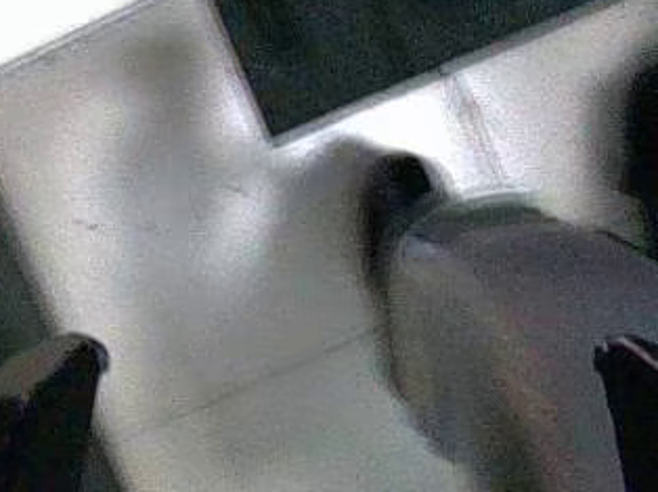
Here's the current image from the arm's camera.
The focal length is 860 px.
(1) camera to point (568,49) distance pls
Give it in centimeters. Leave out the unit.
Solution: 60.7
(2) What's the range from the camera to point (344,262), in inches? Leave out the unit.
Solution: 24.9
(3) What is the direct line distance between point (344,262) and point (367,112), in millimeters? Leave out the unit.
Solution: 111
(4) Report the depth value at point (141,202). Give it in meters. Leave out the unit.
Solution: 0.622
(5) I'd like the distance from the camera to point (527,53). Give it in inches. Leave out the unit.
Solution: 23.9
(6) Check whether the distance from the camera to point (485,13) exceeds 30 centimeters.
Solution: Yes
